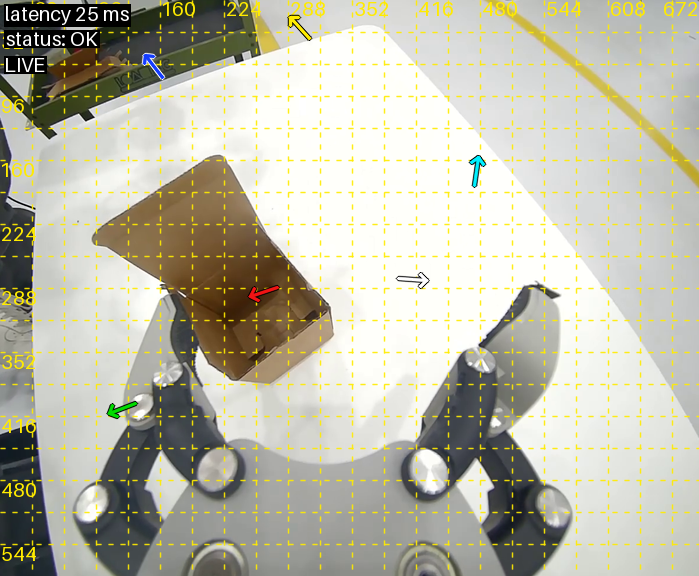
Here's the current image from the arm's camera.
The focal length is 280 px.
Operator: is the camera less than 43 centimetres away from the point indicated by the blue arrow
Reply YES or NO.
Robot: NO.
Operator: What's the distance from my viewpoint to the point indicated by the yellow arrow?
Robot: 142.7 centimetres, roughly.
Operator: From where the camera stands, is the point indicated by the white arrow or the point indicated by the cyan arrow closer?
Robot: That's the point indicated by the white arrow.
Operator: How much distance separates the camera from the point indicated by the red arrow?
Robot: Estimated at 26.3 centimetres.
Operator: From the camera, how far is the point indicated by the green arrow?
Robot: I'd estimate 25.7 centimetres.
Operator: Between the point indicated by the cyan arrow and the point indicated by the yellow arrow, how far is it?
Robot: Just about 180.4 centimetres.
